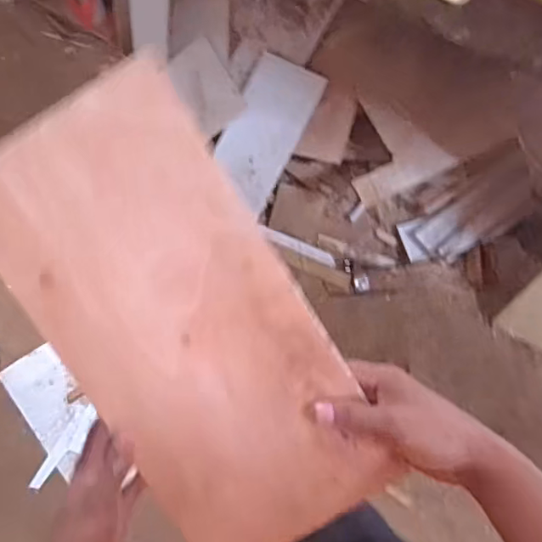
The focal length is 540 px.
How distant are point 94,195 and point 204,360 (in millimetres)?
164

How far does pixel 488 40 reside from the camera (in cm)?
103.4

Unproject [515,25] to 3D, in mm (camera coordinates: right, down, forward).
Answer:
(402, -417, 978)

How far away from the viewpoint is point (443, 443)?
452 mm

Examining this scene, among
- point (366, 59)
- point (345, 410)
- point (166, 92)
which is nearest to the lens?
point (166, 92)

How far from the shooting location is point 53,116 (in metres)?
0.390

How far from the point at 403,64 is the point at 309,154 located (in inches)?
12.30

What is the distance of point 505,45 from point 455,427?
2.691ft

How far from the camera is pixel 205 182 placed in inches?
16.75

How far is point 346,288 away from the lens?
5.014 ft

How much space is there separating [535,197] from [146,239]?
1.222 m

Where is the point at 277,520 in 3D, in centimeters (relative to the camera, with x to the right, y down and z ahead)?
(0.1, 21.4, 49.3)

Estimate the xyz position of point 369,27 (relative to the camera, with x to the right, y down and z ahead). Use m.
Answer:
(0.237, -0.609, 1.381)

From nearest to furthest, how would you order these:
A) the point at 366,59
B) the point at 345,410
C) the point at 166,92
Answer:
the point at 166,92 → the point at 345,410 → the point at 366,59

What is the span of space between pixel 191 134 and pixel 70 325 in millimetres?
183

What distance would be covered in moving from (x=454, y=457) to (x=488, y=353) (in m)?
1.140

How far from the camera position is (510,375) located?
151.5 cm

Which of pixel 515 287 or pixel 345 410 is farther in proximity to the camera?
pixel 515 287

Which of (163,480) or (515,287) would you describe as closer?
(163,480)

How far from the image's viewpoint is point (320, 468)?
0.492 m

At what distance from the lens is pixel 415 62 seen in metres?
1.390

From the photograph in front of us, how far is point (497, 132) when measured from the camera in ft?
4.302

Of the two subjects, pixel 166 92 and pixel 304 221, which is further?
pixel 304 221
